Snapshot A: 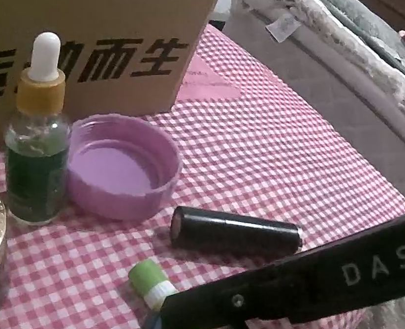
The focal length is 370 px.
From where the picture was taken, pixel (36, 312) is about one hundred forty-three millimetres away.
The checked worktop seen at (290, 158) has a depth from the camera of three hundred sixteen millimetres.
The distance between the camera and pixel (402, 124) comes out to five hundred fifty-two millimetres.
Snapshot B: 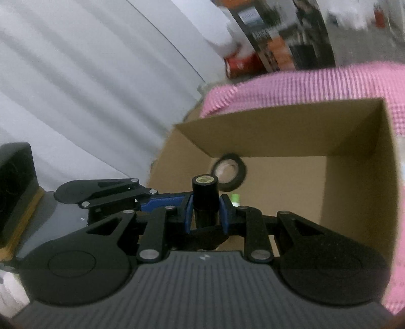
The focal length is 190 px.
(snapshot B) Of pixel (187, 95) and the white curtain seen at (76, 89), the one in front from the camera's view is the white curtain seen at (76, 89).
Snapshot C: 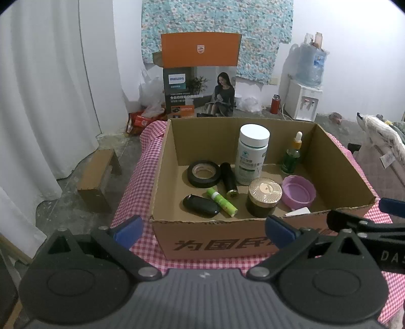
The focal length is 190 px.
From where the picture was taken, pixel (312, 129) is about three hundred fifty millimetres away.
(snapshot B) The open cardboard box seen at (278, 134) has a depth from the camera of two hundred twenty-four millimetres.
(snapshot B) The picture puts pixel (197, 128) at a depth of two hundred seventy-two millimetres.
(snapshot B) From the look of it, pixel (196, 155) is three hundred thirty-six millimetres from the camera.
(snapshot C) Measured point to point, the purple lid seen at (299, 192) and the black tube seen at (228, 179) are one hundred forty-five millimetres apart.
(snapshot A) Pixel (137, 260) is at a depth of one hundred eighty-four millimetres.
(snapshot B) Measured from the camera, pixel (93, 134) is nine hundred sixty-six millimetres away.
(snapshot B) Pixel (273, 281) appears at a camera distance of forty-two millimetres.
